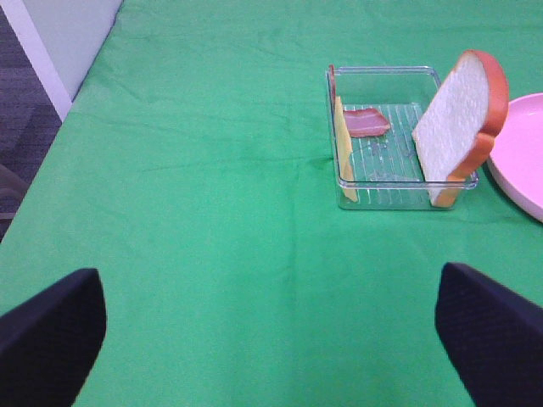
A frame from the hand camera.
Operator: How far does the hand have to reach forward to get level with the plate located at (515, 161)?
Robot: 34 centimetres.
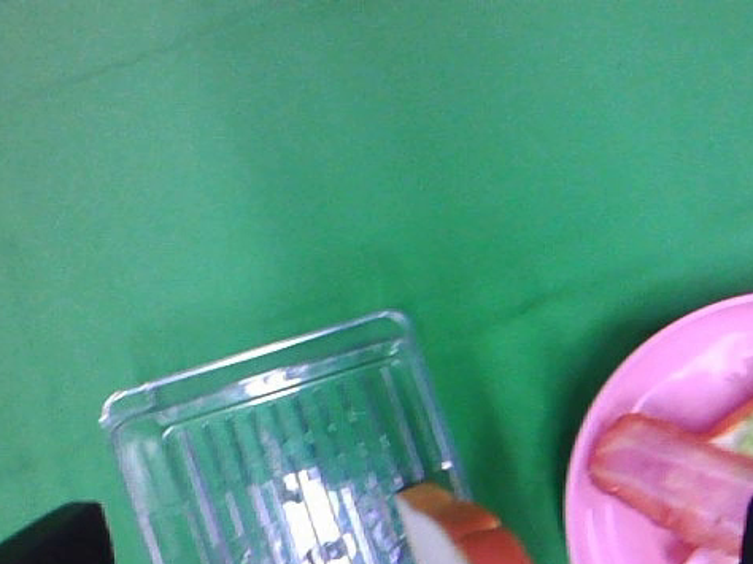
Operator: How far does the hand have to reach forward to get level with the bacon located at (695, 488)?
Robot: 20 centimetres.
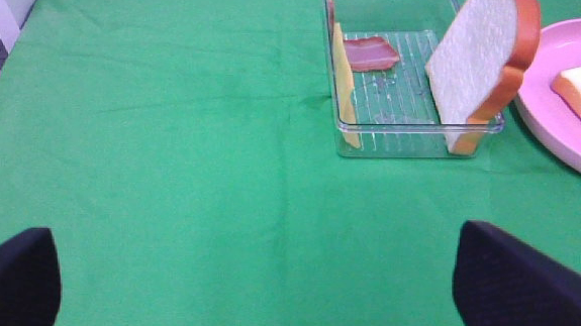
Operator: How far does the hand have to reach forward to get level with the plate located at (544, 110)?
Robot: 33 centimetres.
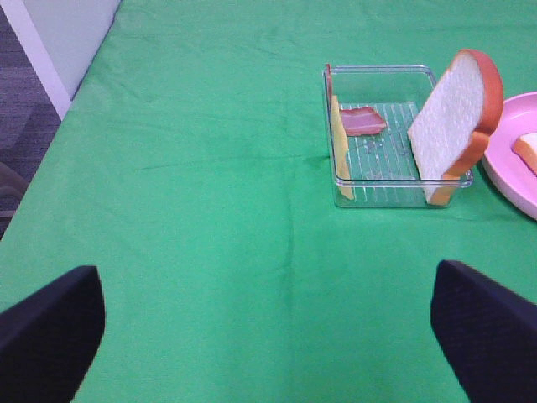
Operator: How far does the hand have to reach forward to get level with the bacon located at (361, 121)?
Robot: 41 centimetres.
